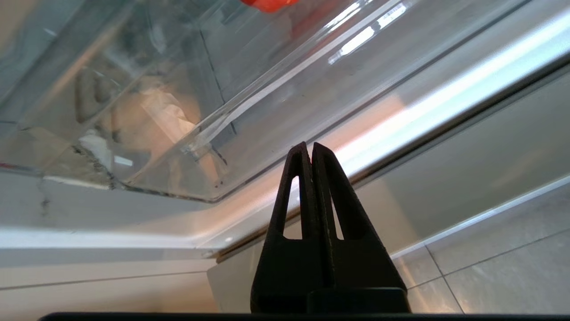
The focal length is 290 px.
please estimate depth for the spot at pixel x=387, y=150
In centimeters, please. 22.5 centimeters
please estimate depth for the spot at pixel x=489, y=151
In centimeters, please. 20.1 centimeters
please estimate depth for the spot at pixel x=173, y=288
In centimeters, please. 40.1 centimeters
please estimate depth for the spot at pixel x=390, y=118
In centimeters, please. 18.9 centimeters
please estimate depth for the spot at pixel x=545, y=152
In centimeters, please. 18.6 centimeters
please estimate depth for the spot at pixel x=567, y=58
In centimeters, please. 19.1 centimeters
